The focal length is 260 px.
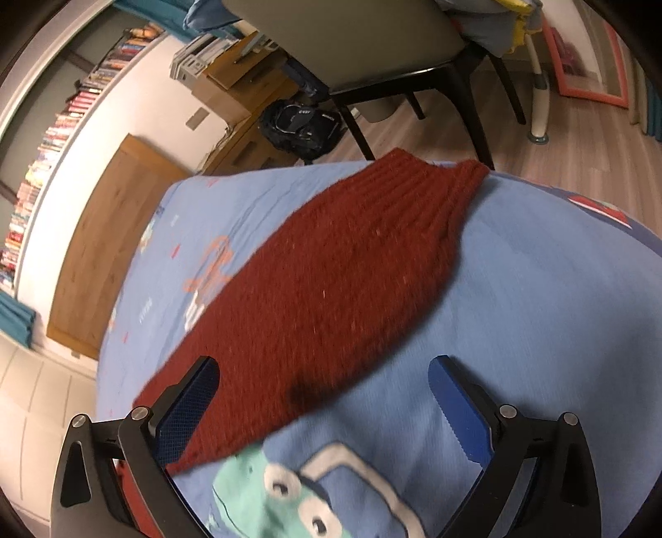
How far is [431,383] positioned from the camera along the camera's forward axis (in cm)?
8.8

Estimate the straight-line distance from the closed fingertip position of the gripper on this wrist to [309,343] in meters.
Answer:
0.012

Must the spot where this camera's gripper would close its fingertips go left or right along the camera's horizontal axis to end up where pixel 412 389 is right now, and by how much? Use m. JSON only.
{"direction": "right", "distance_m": 0.033}

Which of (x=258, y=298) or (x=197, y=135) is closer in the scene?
(x=258, y=298)

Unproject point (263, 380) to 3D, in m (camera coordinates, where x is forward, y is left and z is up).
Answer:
(0.135, 0.036, -0.056)

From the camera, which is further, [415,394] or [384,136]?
[384,136]

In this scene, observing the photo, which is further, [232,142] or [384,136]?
[232,142]

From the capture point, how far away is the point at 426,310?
0.345 feet

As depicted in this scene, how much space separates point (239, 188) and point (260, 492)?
390mm

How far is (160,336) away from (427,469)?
38.3cm

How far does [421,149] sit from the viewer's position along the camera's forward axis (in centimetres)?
84.2

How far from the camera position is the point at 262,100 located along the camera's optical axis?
3.855 feet

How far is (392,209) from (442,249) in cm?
4.1

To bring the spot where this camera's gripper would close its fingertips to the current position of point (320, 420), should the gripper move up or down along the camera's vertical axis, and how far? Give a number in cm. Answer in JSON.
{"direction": "down", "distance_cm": 3.0}

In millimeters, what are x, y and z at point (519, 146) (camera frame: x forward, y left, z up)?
(562, -617, 437)

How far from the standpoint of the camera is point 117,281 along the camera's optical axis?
4.287 ft

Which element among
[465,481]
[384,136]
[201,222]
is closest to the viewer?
[465,481]

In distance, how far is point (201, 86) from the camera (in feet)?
3.439

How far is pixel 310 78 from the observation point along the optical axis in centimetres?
102.0

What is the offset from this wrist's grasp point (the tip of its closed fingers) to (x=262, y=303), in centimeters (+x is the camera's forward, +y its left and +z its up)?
(3.9, 4.5, 2.3)

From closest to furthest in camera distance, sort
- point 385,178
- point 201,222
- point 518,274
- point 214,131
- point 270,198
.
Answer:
point 518,274 → point 385,178 → point 270,198 → point 201,222 → point 214,131

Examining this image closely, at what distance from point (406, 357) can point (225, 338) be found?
0.431 feet

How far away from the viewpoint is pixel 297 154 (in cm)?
127.9

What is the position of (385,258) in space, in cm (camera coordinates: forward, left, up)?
(12.6, -2.9, 1.2)

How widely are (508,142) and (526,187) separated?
81.3cm

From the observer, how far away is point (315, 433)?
108mm

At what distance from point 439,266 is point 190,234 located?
18.72 inches
